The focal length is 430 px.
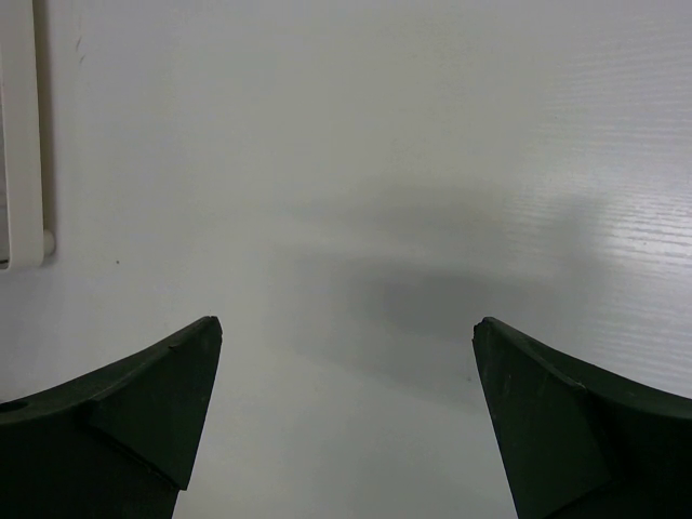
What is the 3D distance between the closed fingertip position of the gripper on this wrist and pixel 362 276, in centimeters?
15.4

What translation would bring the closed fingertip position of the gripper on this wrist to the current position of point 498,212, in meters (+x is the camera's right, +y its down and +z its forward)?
(0.091, -0.053, 0.110)

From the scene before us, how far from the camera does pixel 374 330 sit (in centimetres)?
30.1

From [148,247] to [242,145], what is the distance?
0.145 meters

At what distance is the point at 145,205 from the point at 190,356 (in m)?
0.330

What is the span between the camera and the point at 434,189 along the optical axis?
275mm

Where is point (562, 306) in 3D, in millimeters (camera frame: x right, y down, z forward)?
(121, 24, 246)

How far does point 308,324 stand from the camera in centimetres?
32.6

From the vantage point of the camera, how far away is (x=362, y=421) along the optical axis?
0.310 meters

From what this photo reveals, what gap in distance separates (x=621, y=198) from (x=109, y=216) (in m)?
0.439

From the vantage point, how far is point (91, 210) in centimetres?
44.0

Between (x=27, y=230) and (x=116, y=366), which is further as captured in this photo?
(x=27, y=230)

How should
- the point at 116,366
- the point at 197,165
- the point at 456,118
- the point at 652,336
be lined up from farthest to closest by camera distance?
the point at 197,165, the point at 456,118, the point at 652,336, the point at 116,366

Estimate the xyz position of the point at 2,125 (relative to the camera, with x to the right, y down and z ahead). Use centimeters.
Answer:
(-35.1, -13.9, 42.1)

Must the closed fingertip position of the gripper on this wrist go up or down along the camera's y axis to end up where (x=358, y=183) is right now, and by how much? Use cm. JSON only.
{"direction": "up", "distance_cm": 7.9}

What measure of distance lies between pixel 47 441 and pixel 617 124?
27.0cm

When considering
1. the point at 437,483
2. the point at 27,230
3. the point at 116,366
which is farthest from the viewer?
the point at 27,230

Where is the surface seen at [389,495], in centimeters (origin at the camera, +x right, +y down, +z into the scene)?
(2.6, 16.6, 30.4)

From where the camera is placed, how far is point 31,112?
0.436 m

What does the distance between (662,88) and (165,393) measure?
266 millimetres

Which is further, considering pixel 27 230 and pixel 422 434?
pixel 27 230

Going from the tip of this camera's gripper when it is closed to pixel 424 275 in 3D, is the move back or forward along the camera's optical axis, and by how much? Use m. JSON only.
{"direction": "forward", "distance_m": 0.133}

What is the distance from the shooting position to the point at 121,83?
1.326 ft

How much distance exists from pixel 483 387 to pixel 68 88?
20.06 inches

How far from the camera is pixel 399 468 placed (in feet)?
0.983

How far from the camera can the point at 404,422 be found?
0.295m

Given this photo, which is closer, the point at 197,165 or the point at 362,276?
the point at 362,276
